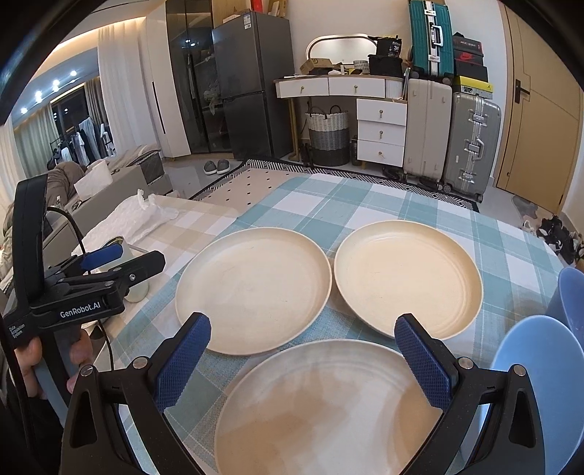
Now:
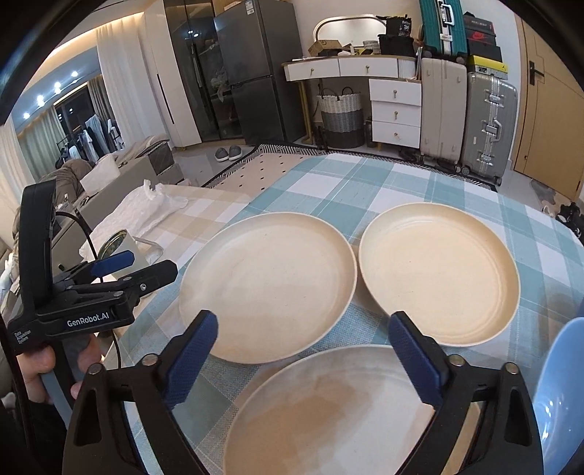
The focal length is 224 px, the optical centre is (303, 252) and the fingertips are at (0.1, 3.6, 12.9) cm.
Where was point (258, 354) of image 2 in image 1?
[245, 348]
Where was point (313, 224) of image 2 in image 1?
[295, 238]
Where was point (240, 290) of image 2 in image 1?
[229, 294]
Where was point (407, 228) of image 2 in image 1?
[380, 243]
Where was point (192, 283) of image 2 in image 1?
[187, 287]
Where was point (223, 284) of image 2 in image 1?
[214, 289]
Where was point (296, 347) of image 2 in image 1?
[278, 341]
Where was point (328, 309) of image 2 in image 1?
[306, 311]
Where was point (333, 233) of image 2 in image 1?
[313, 246]
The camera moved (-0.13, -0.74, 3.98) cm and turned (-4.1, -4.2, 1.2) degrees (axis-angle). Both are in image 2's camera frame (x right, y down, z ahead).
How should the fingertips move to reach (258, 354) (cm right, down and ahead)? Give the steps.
In image 1: (245, 348)
Lens distortion: small
With the camera's turn undone = (245, 348) rotated by (4.1, 4.2, -1.2) degrees = (265, 329)
Disparity in y = 329 - 354 = -25 px
Pixels from centre = 329 - 252 = 77 px
Depth = (focal length * move down - pixels from centre * move ahead) / disparity = (224 * (-0.74) - 77 * 3.98) / (-25) = (-165.76 - 306.46) / (-25) = -472.22 / (-25) = 18.9 cm
Right of the camera ~ -4.1 cm
Down from the camera ~ 9.5 cm
From the fingertips = (right, down, depth) - fingertips = (-4.1, 9.5, 18.9) - (0.1, 3.6, 12.9) = (-4.2, 5.9, 6.0) cm
Is that point where the fingertips would close? no
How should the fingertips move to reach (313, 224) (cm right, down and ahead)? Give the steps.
In image 1: (295, 238)
Lens distortion: small
With the camera's turn undone = (295, 238) rotated by (4.1, 4.2, -1.2) degrees = (311, 222)
Disparity in x = 311 - 313 = -2 px, too small to triangulate
Depth by eye ~ 29.7 cm
Right of the camera = (x - centre x) * depth / focal length = (313 - 303) * 29.7 / 224 = 1.3 cm
Down from the camera = (y - centre y) * depth / focal length = (224 - 252) * 29.7 / 224 = -3.7 cm
From the fingertips = (right, down, depth) - fingertips = (1.3, -3.7, 29.7) - (0.1, 3.6, 12.9) = (1.2, -7.3, 16.8) cm
Is that point where the fingertips would close? no
